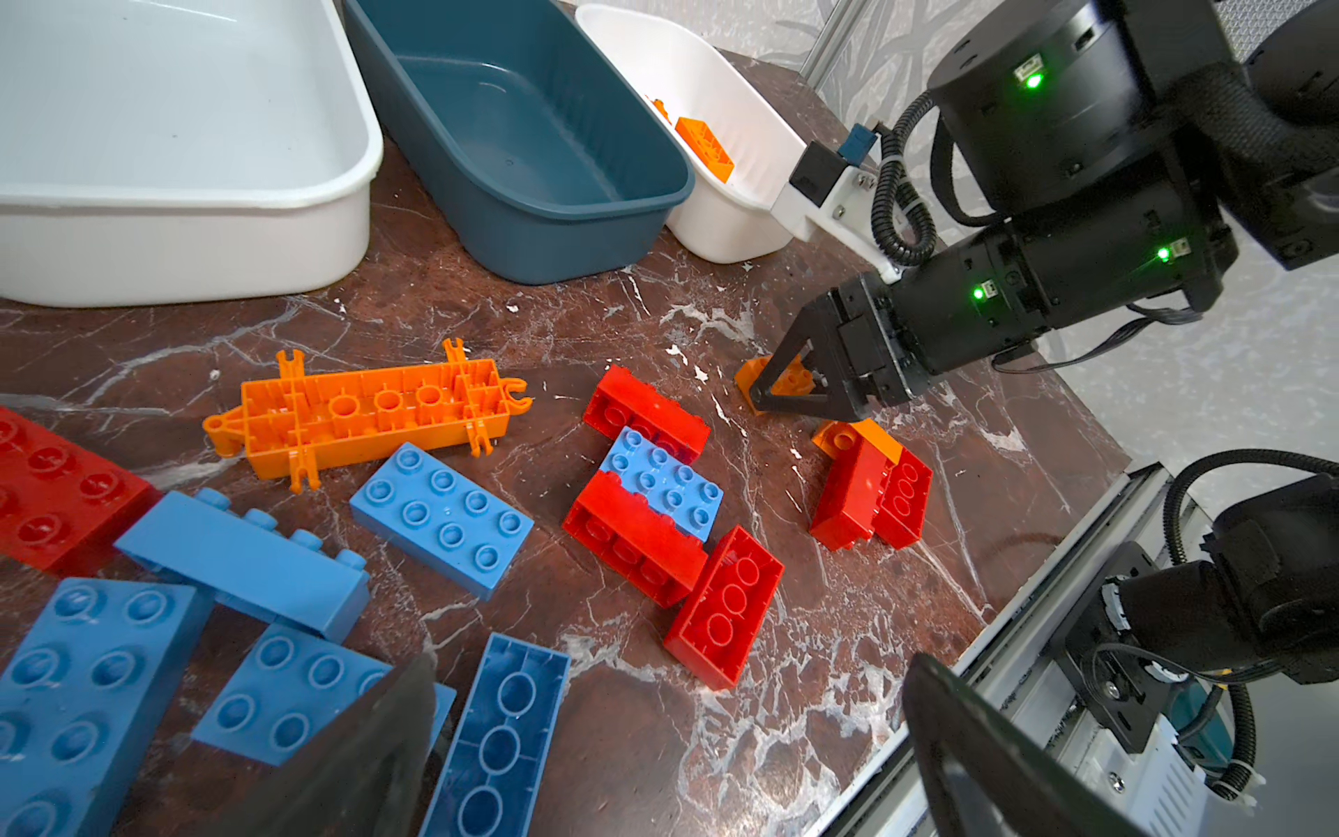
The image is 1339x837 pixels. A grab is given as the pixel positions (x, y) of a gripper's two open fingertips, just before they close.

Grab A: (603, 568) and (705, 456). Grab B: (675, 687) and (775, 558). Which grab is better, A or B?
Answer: A

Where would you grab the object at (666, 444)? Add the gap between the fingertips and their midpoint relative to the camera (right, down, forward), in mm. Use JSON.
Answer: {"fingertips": [[598, 577], [709, 467]], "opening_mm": 90, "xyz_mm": [-4, 49, 245]}

